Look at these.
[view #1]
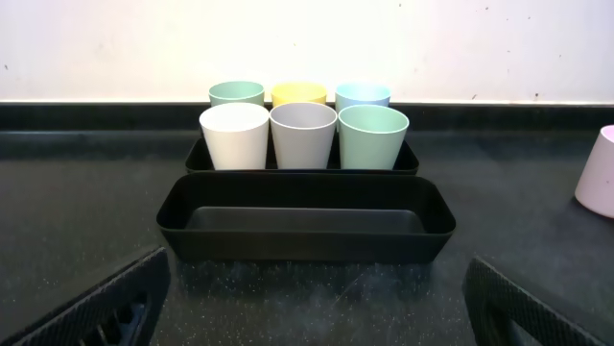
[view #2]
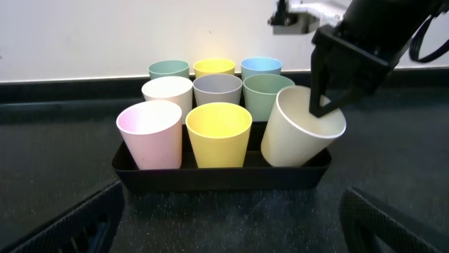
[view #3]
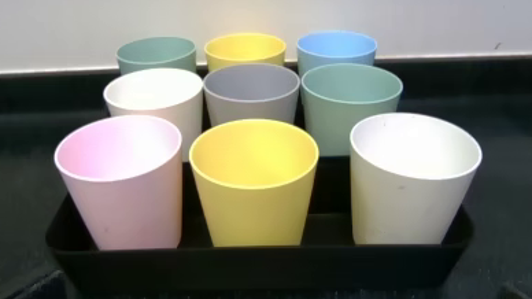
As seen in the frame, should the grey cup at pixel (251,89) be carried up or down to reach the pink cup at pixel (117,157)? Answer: down
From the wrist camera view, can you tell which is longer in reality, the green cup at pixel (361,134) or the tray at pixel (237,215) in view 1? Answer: tray
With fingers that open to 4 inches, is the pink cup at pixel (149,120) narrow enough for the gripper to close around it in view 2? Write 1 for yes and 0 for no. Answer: 1
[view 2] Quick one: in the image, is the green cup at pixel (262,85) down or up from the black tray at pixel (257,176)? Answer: up
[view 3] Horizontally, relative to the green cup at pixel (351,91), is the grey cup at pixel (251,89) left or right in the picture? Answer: left
